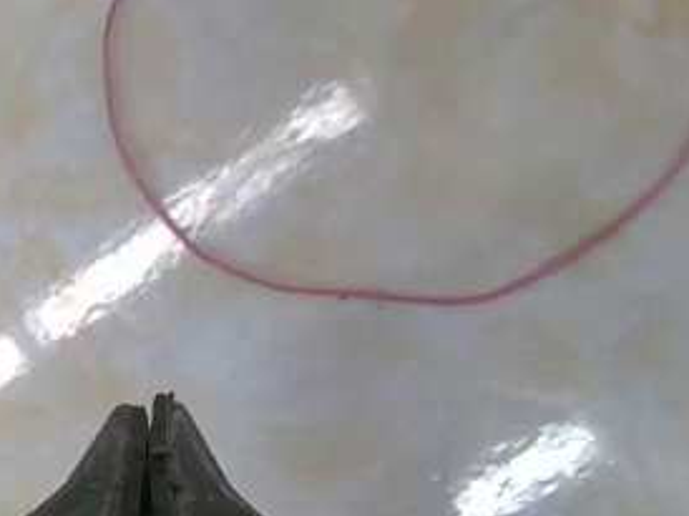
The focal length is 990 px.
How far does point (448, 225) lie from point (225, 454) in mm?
72

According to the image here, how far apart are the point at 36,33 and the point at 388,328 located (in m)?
0.10

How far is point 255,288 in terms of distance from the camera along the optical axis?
8.80 inches

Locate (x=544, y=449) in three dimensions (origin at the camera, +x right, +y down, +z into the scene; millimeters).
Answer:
(43, 42, 223)

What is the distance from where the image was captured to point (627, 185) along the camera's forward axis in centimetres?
22.0

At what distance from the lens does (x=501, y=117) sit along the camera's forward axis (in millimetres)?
220

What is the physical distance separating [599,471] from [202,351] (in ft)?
0.30

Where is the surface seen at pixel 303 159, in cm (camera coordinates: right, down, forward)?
(-1.0, -2.2, 22.2)

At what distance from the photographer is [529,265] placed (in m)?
0.22

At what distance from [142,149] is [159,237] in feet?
0.07

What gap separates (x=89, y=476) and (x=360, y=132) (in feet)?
0.42

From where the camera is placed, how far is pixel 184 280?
224 millimetres

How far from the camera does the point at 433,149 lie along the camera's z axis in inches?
8.68

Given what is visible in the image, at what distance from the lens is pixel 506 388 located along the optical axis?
8.78 inches

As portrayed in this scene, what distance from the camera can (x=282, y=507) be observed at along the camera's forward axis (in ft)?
0.74

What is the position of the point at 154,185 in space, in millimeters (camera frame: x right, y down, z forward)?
(-44, -17, 223)

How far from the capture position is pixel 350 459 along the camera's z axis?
0.23 metres

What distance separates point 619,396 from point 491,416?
27 mm
